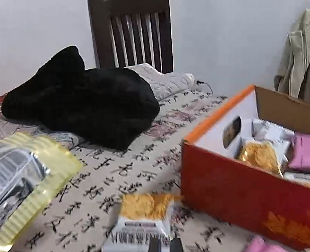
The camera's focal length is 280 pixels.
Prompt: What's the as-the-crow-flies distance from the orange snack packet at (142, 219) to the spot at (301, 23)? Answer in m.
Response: About 1.121 metres.

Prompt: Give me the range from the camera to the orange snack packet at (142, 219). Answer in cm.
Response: About 22.6 centimetres.

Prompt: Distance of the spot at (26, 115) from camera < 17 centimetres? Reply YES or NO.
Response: NO.

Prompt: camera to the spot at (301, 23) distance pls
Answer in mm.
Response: About 998 millimetres.

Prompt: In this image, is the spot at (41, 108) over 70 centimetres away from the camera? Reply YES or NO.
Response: NO.

